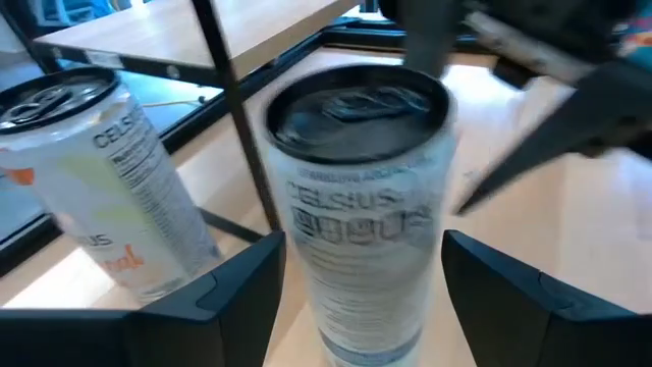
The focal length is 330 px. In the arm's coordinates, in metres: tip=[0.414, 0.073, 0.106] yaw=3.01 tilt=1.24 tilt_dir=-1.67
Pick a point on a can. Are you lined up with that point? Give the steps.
Can: at (359, 194)
Going straight down, the gripper lands at: (359, 244)
Gap right in the image: about -0.001 m
Gap up in the image: about -0.011 m, after correcting for the viewing angle (in raw pixels, the point is above the landing spot)
Image right, in the arm's axes = (cos(yaw), sin(yaw)) = (cos(3.01), sin(3.01)) = (-0.991, 0.131)
Image up, in the arm's axes = (-sin(yaw), cos(yaw)) = (-0.131, -0.991)
Move = gap right * image right + gap up * image up = -0.001 * (-0.991, 0.131) + (-0.011) * (-0.131, -0.991) = (0.002, 0.011) m
New position = tip + move = (0.414, 0.073) + (0.002, 0.011) = (0.416, 0.084) m
Length of the move = sqrt(0.002^2 + 0.011^2) = 0.011 m
Lined up (within 0.02 m)? 0.011 < 0.02, so yes
